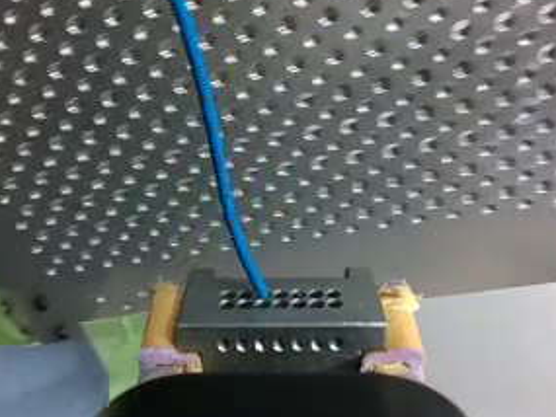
From the camera's viewpoint, is the black connector located at 279,326 closer in than the surface at 63,117?
Options: No | Yes
Yes
How far from the black connector located at 279,326 is the surface at 63,117?
Options: 629 mm | 403 mm | 259 mm
259 mm
Distance of the surface at 525,338 from the lens?
Options: 189 mm | 411 mm
411 mm
How distant is the surface at 367,338 from the surface at 256,139?
Options: 145 mm | 91 mm | 232 mm
232 mm
